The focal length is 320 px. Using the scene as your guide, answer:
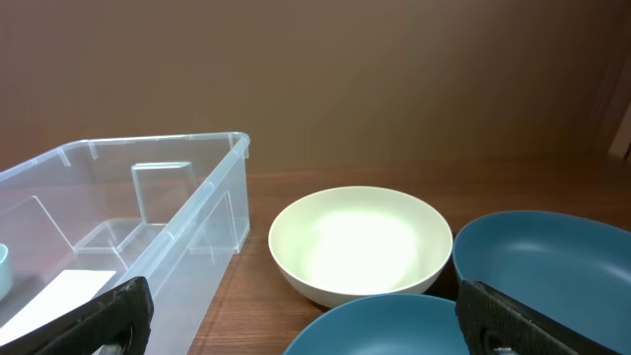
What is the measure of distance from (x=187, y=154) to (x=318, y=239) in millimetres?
210

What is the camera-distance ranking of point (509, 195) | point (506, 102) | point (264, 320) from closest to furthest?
point (264, 320)
point (509, 195)
point (506, 102)

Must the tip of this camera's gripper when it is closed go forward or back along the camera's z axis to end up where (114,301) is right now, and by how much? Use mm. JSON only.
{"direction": "back", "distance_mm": 18}

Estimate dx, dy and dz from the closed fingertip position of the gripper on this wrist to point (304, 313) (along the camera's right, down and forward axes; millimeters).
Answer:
(-8, 103, 227)

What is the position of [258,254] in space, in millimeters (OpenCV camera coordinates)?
(-69, 101, 410)

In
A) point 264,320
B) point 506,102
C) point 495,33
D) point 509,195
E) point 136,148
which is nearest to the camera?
point 264,320

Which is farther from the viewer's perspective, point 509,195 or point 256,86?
point 256,86

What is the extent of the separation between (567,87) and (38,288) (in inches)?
33.72

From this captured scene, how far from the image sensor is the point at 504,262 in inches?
14.03

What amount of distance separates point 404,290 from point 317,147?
0.383 meters

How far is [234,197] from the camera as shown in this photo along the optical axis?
15.06 inches

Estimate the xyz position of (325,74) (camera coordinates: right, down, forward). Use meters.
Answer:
(0.023, -0.178, 0.560)

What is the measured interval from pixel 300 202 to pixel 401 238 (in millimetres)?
139

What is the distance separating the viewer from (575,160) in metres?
0.591

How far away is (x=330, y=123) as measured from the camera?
600 millimetres

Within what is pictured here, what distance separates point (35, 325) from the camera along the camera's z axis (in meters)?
0.324

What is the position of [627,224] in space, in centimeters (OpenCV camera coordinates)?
(40.5, 6.2, 40.8)

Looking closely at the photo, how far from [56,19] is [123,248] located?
1.335ft

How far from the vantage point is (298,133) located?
23.95 inches

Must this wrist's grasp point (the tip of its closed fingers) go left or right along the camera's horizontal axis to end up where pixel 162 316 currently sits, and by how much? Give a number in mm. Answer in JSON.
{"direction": "left", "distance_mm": 110}

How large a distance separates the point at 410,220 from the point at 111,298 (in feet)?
1.233

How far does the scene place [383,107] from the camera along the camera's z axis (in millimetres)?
587

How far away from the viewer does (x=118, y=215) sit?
483 millimetres

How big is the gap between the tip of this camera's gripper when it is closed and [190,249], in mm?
207

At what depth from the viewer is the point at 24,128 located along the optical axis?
61.4 centimetres

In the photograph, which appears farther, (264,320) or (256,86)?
(256,86)

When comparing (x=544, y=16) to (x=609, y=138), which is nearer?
(x=544, y=16)
